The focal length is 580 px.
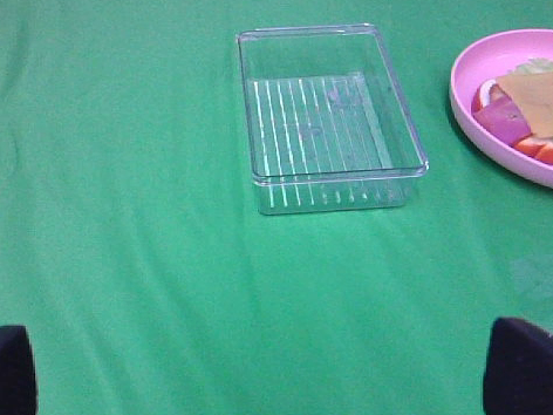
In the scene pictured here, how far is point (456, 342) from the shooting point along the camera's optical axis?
0.400 metres

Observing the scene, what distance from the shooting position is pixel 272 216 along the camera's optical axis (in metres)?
0.464

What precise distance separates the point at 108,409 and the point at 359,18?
486 millimetres

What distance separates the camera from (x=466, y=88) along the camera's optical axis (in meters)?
0.553

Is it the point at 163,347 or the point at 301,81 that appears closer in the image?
the point at 163,347

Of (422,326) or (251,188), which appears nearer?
(422,326)

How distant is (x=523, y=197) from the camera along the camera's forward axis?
487 mm

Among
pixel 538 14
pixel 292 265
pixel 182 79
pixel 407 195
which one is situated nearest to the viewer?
pixel 292 265

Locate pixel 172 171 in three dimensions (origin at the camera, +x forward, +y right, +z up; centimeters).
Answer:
(49.1, -8.9, 3.1)

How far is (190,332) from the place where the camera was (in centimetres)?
39.6

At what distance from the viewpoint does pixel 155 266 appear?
1.406 feet

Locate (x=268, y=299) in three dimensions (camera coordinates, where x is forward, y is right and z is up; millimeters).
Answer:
(415, -6, -66)

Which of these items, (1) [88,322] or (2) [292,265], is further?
(2) [292,265]

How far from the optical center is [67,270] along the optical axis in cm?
42.4

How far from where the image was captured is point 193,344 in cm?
39.1

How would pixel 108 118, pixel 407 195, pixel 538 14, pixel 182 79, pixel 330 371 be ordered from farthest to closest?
pixel 538 14, pixel 182 79, pixel 108 118, pixel 407 195, pixel 330 371

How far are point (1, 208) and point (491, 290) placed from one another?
1.254ft

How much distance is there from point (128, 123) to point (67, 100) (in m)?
0.070

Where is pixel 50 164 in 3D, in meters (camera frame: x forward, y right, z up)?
(0.491, -0.193, 0.037)

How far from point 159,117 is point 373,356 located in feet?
0.953

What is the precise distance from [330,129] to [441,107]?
112 mm

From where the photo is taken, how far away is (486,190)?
491 millimetres

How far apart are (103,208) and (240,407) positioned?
0.198 metres
